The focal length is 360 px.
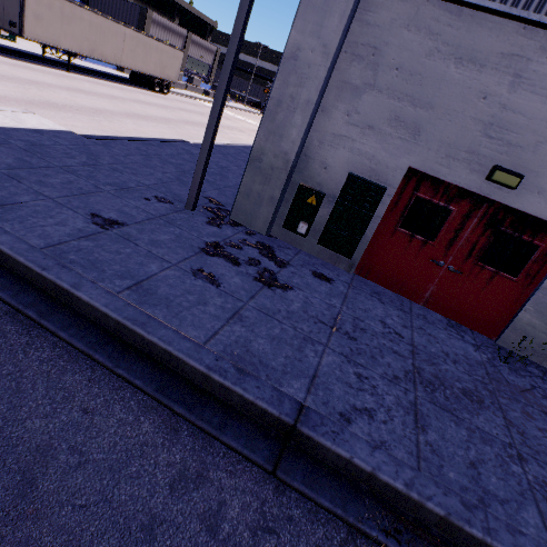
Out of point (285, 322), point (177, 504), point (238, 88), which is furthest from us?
point (238, 88)

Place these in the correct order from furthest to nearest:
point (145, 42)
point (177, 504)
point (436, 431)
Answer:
point (145, 42) > point (436, 431) > point (177, 504)

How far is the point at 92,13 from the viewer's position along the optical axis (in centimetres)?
2173

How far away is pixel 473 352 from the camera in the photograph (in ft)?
21.1

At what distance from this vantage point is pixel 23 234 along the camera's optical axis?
4.57 meters

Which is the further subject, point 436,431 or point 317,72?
point 317,72

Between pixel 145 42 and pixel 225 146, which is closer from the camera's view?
pixel 225 146

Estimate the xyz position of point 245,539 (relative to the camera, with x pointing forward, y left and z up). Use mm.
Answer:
(2709, 221, -1994)

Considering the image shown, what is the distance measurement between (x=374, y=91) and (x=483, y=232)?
3.28 metres

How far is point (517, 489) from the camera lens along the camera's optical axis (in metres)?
3.89

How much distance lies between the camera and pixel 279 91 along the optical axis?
680 centimetres

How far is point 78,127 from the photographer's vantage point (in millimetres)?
11315

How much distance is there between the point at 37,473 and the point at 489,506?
157 inches

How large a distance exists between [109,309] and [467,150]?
629 centimetres

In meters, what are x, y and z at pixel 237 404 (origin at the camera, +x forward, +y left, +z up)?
(3.64, 0.38, -1.33)

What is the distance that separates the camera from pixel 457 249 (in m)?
7.00

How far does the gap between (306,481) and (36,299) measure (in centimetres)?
343

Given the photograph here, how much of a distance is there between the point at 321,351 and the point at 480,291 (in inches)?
164

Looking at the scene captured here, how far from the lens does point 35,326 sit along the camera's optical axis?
3.67 meters

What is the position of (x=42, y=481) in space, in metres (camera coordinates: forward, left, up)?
(2.51, 1.66, -1.50)

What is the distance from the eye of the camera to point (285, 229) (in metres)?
7.86

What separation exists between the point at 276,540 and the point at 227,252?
4.40 metres

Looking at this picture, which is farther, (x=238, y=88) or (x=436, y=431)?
(x=238, y=88)
